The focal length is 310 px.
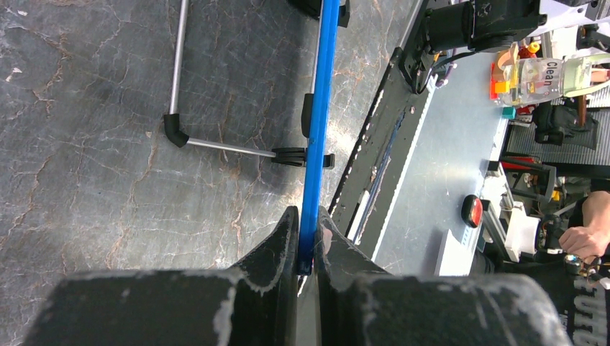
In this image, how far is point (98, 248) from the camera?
20.5 cm

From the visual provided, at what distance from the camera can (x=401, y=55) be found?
450 millimetres

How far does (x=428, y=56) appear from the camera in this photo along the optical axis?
49.2 cm

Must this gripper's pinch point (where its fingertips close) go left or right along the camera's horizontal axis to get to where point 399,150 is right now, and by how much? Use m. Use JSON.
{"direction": "right", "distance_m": 0.138}

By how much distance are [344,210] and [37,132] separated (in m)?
0.30

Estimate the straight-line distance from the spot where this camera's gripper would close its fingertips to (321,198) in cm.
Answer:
21.0

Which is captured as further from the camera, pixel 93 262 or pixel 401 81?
pixel 401 81

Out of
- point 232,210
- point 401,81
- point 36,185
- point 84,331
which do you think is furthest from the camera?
point 401,81

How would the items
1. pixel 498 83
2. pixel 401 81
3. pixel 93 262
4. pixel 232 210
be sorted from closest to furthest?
1. pixel 93 262
2. pixel 232 210
3. pixel 401 81
4. pixel 498 83

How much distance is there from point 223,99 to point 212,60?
0.03 meters

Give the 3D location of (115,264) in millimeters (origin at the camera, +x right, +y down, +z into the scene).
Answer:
(-135, 63, 213)

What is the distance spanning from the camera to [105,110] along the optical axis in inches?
7.90

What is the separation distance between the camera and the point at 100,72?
19.7 cm

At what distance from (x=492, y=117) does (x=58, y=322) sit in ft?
3.04

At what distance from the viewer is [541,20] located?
1.228ft

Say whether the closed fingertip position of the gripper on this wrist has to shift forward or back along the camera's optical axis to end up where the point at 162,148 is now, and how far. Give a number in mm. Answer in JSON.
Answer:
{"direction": "forward", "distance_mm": 79}

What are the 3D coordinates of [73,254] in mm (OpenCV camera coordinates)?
(-150, 51, 196)

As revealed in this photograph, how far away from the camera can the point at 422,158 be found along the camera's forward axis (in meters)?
0.53

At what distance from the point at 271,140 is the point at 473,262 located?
2.355 ft

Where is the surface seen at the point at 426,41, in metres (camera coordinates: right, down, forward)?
(0.180, -0.203, 0.475)

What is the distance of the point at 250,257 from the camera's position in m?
0.09

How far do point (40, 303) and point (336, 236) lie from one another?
0.20 meters

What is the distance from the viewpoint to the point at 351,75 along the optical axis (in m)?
0.38

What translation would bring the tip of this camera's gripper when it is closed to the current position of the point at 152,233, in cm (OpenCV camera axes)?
(-11.5, 2.6, 7.9)

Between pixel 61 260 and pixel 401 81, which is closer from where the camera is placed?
pixel 61 260

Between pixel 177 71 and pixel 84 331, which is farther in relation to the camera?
pixel 177 71
